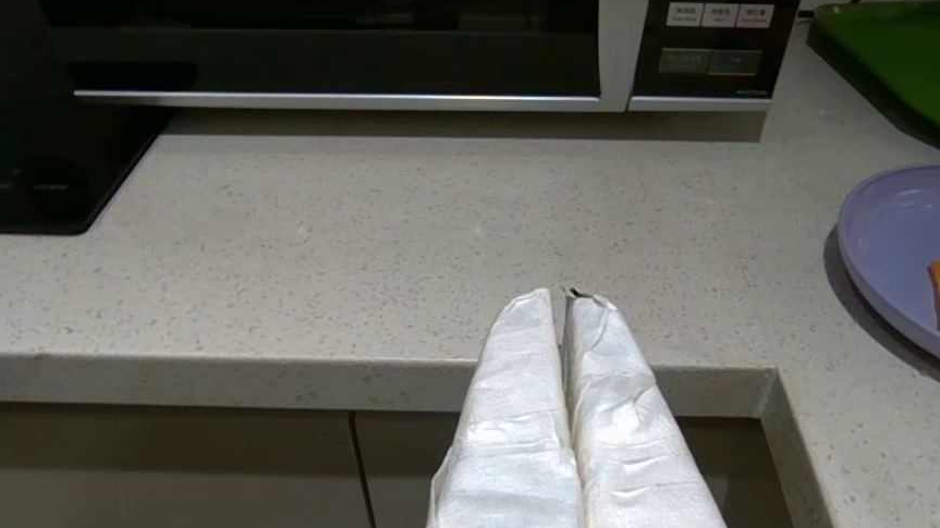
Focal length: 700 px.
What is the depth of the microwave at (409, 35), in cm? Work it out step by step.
Real size ≈ 47.1 cm
Edges: (51, 35), (789, 35)
Size in the image = 789 − 51 = 738 px
Depth = focal length × real size ÷ size in the image = 700 × 47.1 ÷ 738 = 44.7 cm
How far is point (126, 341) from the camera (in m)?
0.357
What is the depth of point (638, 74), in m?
0.454
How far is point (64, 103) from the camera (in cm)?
52.2
